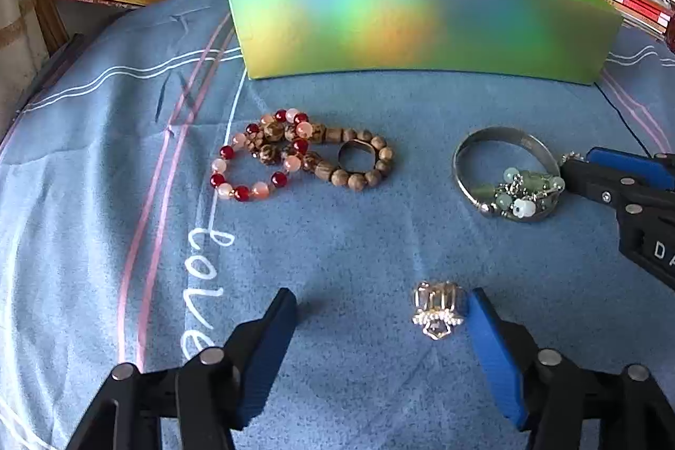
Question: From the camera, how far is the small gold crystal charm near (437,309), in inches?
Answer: 4.5in

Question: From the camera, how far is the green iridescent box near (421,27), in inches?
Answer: 7.0in

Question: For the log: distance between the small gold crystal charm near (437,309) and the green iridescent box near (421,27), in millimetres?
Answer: 162mm

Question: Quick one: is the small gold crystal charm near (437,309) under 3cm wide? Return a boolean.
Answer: true

